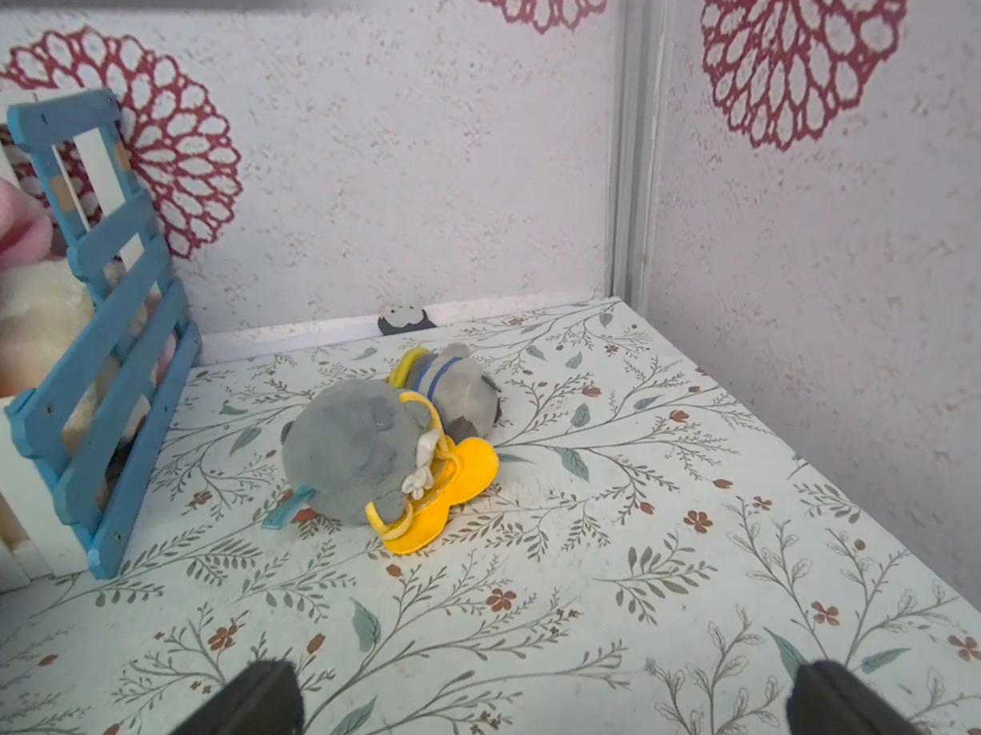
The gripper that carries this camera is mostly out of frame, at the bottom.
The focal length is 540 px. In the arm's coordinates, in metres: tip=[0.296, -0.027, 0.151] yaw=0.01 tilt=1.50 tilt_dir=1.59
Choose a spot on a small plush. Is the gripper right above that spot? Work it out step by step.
Small plush: pixel (451, 380)
Going straight down, the gripper lands: below the picture
Gap right in the picture ≈ -0.066 m
Gap up in the picture ≈ 0.261 m
Picture right, in the arm's axes = (cos(yaw), sin(yaw)) = (cos(0.01), sin(0.01)) = (1.000, 0.010)
Picture up, in the arm's axes = (-sin(yaw), cos(yaw)) = (-0.010, 1.000)
Move = gap right * picture right + gap up * picture up = -0.066 * (1.000, 0.010) + 0.261 * (-0.010, 1.000) = (-0.069, 0.260) m
Goal = tip + move = (0.296, -0.027) + (-0.069, 0.260) = (0.227, 0.233) m
Length of the move = sqrt((-0.069)^2 + 0.260^2) = 0.269 m
Lined up (within 0.02 m)? 0.269 >= 0.02, so no
